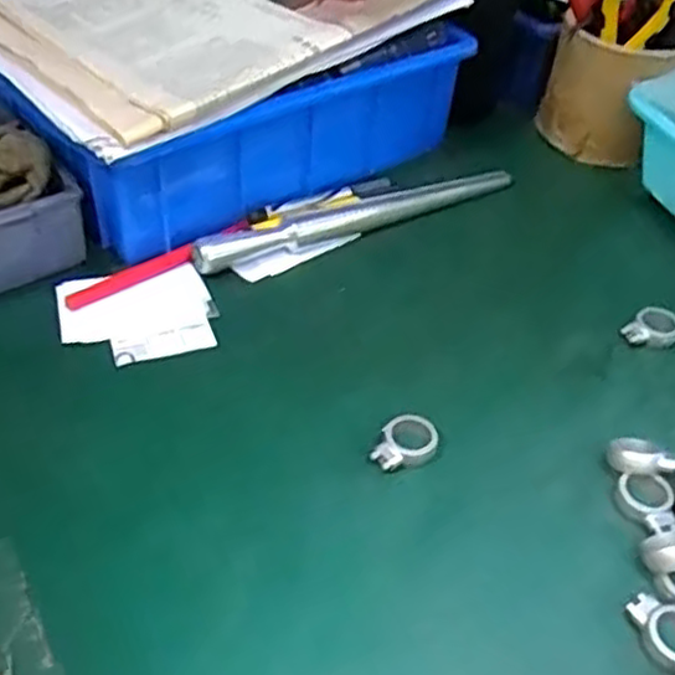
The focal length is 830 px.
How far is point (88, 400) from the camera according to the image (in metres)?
0.422

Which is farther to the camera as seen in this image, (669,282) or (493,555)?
(669,282)

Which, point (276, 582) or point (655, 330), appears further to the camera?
point (655, 330)

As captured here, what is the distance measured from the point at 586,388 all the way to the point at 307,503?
17.0cm

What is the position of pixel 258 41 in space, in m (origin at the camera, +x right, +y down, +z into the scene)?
(-0.047, -0.178, 0.495)

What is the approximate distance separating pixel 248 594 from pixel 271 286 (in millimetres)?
204

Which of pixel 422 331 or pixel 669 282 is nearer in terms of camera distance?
pixel 422 331

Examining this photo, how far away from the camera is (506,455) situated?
41.3cm

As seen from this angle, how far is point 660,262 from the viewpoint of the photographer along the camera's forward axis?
54.1 cm

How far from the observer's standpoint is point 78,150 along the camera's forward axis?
442mm

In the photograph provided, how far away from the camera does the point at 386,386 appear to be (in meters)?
0.433

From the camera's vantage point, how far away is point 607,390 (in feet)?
1.465

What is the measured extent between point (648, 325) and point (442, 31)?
0.239 meters

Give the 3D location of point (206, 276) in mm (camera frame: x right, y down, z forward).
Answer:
(-78, -37, 493)

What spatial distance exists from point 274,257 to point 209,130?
3.43 inches

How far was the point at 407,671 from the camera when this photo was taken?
0.325m

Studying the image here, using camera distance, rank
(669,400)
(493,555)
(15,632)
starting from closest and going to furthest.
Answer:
1. (15,632)
2. (493,555)
3. (669,400)

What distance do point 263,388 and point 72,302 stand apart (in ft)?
0.408

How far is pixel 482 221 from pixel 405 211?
0.181 feet

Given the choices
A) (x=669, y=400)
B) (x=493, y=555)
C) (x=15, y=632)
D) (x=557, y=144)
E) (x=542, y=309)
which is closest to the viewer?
(x=15, y=632)

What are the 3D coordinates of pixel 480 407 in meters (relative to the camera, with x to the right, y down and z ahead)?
(0.075, 0.037, 0.431)

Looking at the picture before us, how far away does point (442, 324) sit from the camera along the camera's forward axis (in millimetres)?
477

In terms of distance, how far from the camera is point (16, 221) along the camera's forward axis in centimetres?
45.0
